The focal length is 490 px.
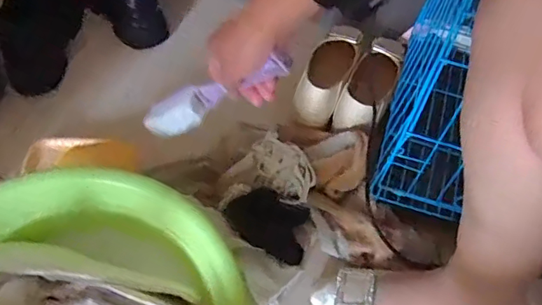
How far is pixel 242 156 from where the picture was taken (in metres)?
0.688

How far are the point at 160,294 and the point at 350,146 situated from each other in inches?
12.46

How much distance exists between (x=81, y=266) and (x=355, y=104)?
406 millimetres

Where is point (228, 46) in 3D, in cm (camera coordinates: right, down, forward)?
(-4.3, -10.8, 49.5)

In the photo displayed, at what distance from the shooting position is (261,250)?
0.633 meters

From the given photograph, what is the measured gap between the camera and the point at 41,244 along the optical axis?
0.544 meters

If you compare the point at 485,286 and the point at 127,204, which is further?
the point at 127,204

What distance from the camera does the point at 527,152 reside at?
0.281m

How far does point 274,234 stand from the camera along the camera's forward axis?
0.646m

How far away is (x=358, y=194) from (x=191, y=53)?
1.693 feet

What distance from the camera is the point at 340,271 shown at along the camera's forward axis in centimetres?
61.6

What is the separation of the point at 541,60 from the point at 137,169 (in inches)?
23.04

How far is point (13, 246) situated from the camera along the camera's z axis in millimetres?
528

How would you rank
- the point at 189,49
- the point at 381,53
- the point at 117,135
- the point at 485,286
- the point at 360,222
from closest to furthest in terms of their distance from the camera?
1. the point at 485,286
2. the point at 360,222
3. the point at 117,135
4. the point at 381,53
5. the point at 189,49

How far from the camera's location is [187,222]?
0.522m

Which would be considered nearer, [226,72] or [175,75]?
[226,72]

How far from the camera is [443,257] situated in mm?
662

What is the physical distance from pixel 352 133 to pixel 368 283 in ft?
0.665

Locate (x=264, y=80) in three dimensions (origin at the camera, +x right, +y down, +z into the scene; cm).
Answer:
(-0.6, -7.6, 51.6)

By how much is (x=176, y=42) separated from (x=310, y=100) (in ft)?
1.353

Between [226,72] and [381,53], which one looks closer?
[226,72]

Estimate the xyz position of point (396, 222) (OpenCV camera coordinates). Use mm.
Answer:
(174, 98, 680)

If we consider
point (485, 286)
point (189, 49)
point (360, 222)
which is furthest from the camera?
point (189, 49)
